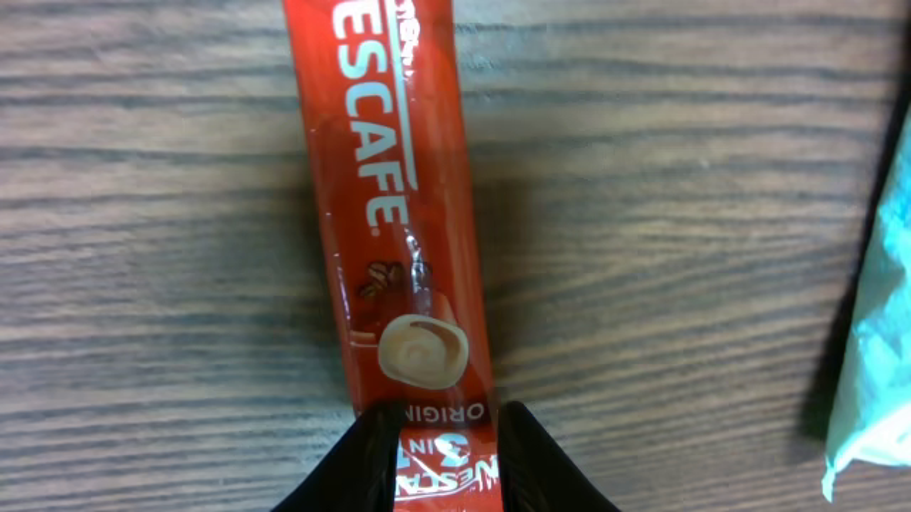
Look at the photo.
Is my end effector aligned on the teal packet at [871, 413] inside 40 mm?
no
